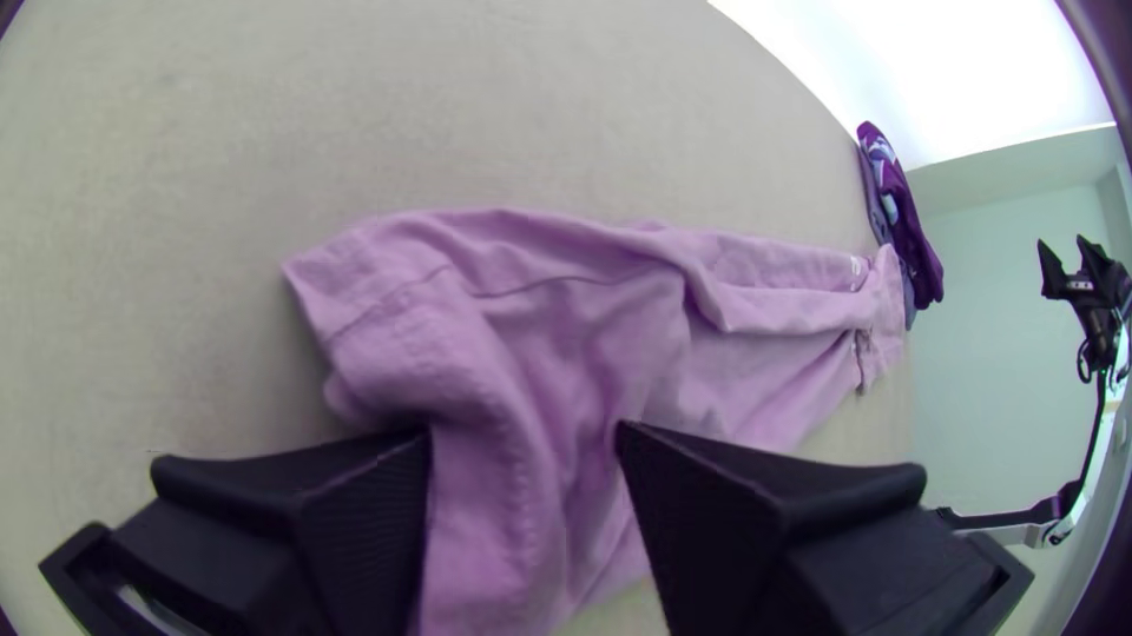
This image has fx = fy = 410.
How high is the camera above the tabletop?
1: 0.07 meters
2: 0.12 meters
2
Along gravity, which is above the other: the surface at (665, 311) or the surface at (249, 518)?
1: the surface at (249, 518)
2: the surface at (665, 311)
1
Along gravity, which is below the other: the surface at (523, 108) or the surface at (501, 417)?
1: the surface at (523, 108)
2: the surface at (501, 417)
1
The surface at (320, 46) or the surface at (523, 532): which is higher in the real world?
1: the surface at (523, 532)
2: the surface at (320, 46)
1
